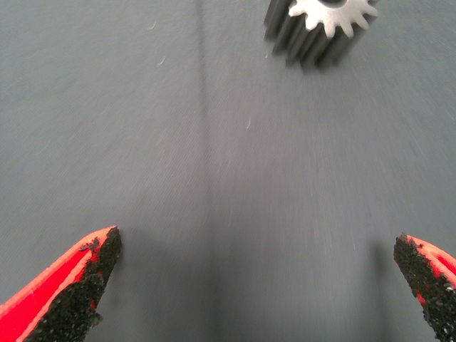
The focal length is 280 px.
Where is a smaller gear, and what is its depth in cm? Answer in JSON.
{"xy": [320, 29], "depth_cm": 11.1}
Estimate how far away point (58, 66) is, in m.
0.117
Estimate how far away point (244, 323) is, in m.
0.110
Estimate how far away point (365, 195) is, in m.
0.126
